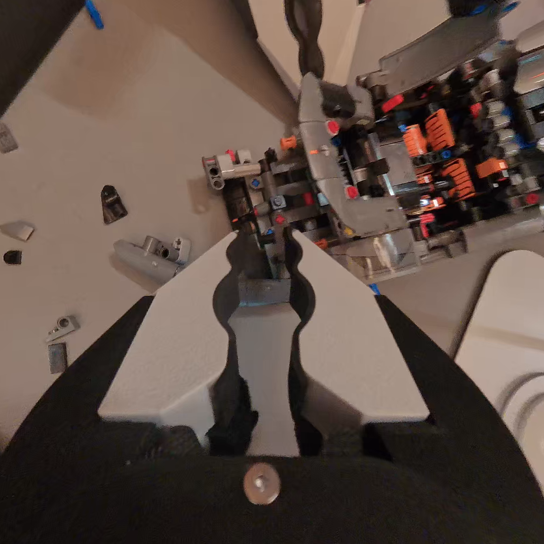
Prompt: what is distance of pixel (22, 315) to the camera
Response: 17.9 cm

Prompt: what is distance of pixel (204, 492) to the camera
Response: 4.9 cm

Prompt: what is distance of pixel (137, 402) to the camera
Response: 6.5 cm

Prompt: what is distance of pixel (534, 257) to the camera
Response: 23.5 cm

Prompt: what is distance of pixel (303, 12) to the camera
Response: 21.3 cm

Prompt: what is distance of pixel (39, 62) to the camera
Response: 18.9 cm

